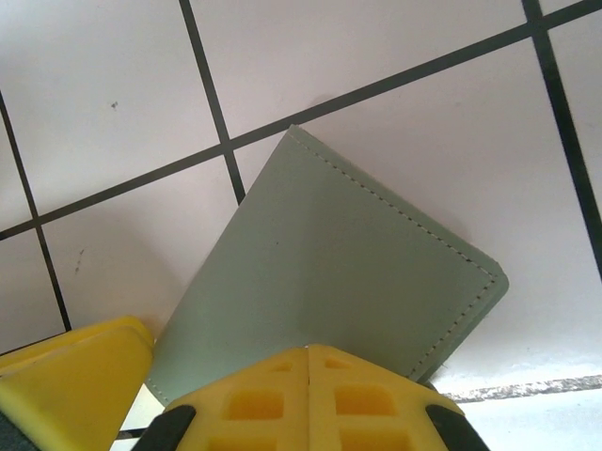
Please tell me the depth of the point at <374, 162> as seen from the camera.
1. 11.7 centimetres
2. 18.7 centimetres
1. 11.7 centimetres

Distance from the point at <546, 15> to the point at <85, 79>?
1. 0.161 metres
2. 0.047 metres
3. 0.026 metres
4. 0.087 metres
1. 0.161 metres

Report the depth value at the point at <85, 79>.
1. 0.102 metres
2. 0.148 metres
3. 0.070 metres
2. 0.148 metres

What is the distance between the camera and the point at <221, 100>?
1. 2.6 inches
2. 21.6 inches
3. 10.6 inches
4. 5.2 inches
4. 5.2 inches

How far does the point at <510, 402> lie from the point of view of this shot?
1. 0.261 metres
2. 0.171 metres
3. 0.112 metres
3. 0.112 metres

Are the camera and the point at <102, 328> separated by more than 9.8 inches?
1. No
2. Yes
1. No

